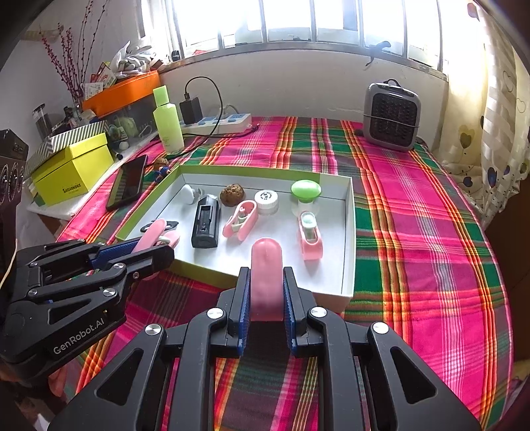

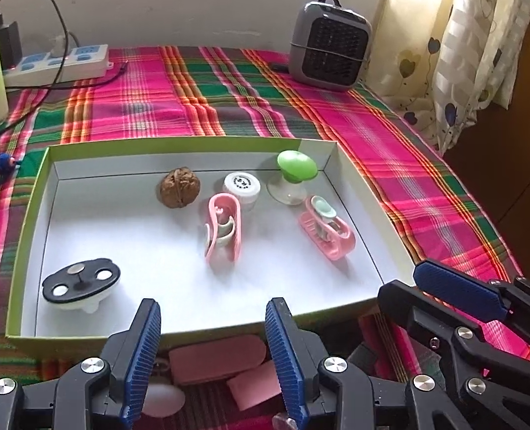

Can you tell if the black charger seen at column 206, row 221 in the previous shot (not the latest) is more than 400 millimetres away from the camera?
No.
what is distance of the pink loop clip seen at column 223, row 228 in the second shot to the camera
Roughly 197 millimetres from the viewpoint.
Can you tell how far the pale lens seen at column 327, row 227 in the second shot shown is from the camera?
About 211 millimetres.
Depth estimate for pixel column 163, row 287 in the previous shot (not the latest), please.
I'd say 182 millimetres.
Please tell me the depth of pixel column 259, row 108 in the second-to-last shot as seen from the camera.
The depth is 560 millimetres.
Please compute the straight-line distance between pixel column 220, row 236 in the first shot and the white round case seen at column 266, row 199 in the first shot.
I'd say 65 millimetres.
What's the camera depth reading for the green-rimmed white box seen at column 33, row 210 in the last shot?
Estimated at 147 millimetres.
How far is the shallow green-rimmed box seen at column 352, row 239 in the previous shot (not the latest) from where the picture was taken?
The shallow green-rimmed box seen at column 352, row 239 in the previous shot (not the latest) sits about 166 millimetres away.
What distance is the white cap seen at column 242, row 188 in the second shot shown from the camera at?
Somewhere near 217 millimetres.
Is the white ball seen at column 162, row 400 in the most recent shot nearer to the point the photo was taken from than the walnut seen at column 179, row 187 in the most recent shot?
Yes.
